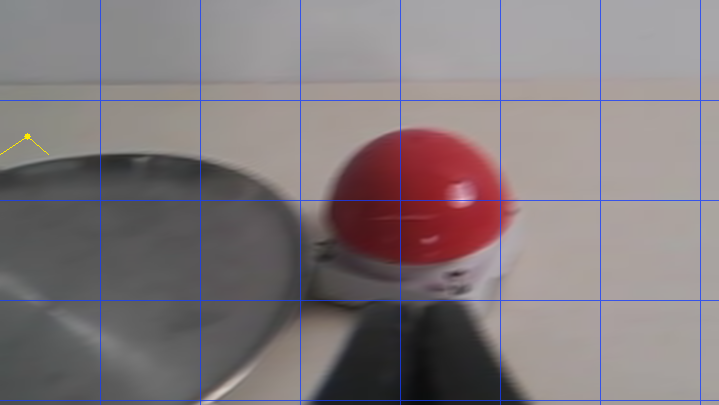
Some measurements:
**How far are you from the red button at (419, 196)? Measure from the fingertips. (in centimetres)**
33.1

